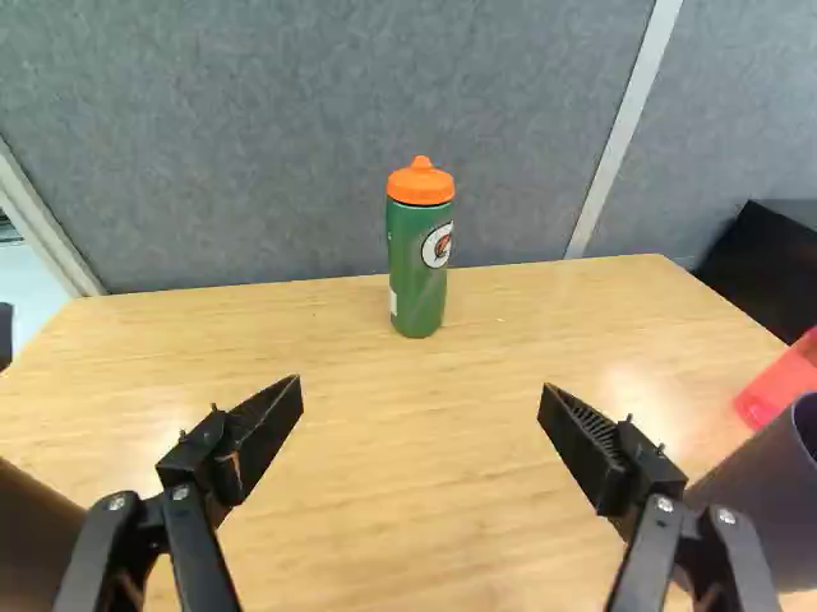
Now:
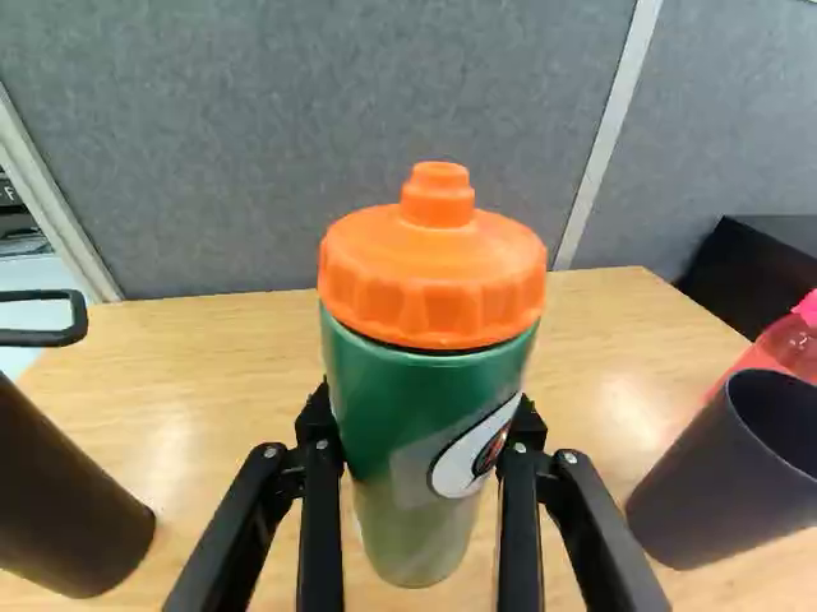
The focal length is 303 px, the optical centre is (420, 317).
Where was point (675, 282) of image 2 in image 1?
[695, 270]
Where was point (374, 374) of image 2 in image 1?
moved
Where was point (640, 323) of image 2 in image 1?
[659, 317]
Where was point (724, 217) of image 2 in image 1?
[750, 202]
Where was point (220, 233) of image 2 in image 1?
[205, 221]
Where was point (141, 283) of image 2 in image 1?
[122, 276]
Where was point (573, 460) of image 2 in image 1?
moved
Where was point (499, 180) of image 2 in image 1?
[510, 160]
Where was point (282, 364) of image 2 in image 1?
[274, 364]
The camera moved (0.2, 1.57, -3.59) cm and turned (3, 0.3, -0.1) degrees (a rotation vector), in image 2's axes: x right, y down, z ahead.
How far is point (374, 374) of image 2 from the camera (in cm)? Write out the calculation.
Same point in image 1: it moved, so can't triangulate
Estimated depth: about 7.8 cm
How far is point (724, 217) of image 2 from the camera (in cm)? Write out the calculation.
Same point in image 1: (750, 202)
Lens distortion: too large to triangulate
Estimated depth: about 64.6 cm
